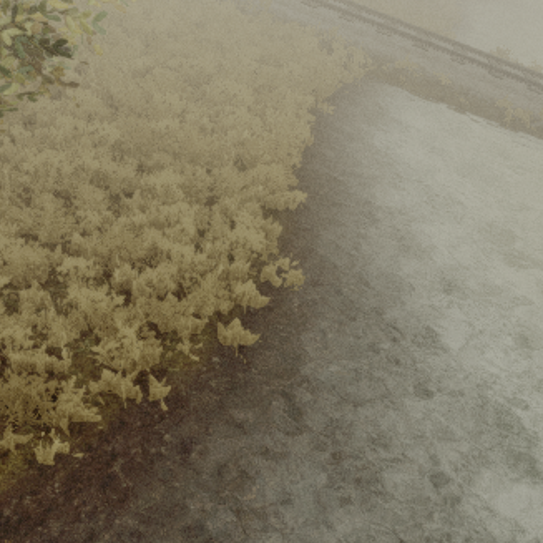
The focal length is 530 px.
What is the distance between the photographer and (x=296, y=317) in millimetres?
7776

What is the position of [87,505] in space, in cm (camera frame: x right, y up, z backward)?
(-173, -224, -520)

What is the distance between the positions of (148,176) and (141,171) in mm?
1088

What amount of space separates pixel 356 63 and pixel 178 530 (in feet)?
50.4

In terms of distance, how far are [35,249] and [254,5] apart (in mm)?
14162

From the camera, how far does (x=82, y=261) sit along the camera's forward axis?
7.05 m

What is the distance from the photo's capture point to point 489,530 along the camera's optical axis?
19.3 ft

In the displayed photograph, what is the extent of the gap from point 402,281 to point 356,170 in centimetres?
368

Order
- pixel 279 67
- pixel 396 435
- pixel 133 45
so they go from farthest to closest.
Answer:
pixel 279 67, pixel 133 45, pixel 396 435

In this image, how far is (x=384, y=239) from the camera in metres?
9.96

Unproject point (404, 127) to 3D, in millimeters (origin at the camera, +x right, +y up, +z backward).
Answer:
(3736, 4004, -14575)

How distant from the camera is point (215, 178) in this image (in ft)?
31.9

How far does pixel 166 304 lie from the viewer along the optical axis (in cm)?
666

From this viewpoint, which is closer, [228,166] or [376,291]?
[376,291]

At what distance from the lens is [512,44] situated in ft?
88.7

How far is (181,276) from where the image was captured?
25.4ft

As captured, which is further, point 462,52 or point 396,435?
point 462,52

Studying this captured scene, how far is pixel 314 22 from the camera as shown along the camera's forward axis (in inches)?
712

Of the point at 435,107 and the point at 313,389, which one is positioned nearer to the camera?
the point at 313,389

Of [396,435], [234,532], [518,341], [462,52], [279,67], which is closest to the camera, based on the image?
[234,532]

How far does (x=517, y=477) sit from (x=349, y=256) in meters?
4.37

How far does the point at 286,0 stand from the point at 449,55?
602cm
